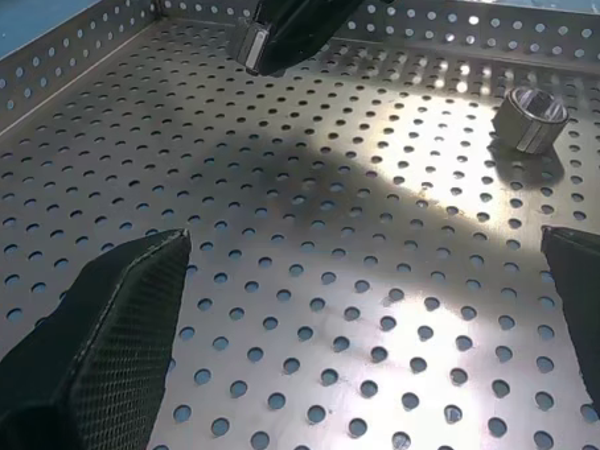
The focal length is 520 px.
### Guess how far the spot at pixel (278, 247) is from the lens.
approximately 262 mm

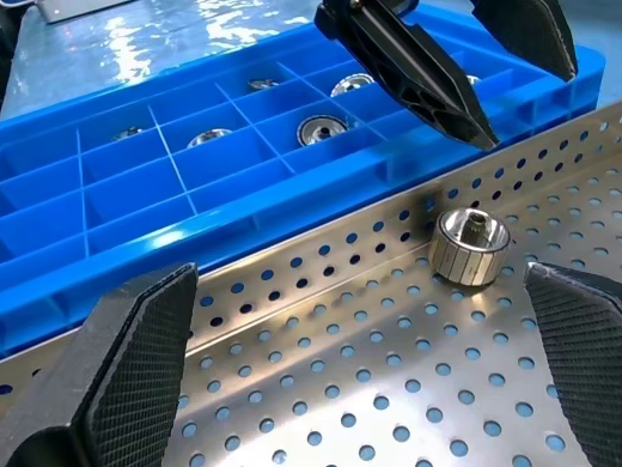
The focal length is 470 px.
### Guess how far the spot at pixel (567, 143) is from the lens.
approximately 264 mm

